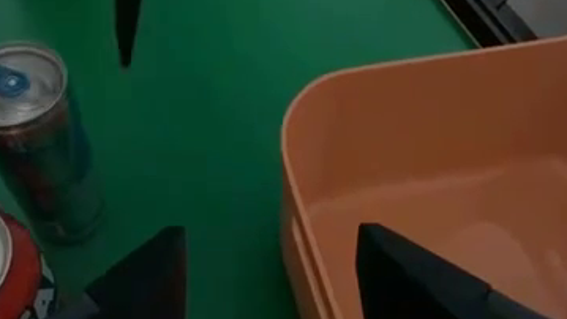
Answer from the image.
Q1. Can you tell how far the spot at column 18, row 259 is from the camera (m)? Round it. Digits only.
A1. 0.20

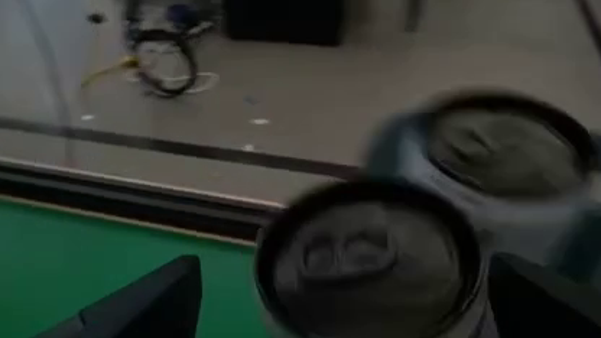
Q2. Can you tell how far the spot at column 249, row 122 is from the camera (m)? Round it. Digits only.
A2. 1.89

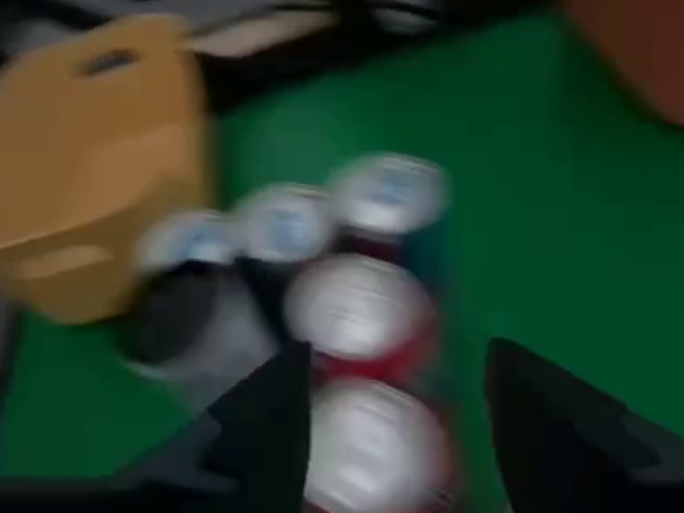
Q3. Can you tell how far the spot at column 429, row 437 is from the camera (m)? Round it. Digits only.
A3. 0.20

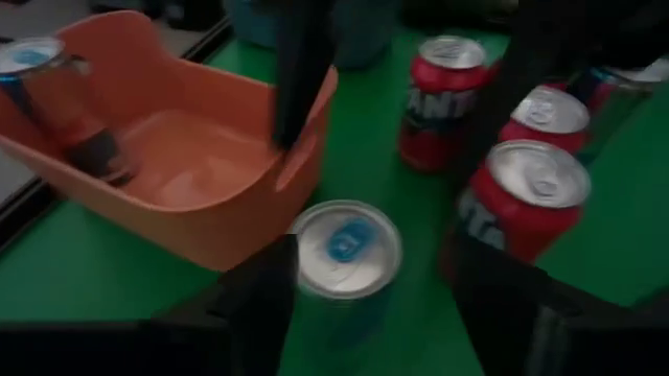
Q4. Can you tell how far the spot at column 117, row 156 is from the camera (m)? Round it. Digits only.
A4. 0.33

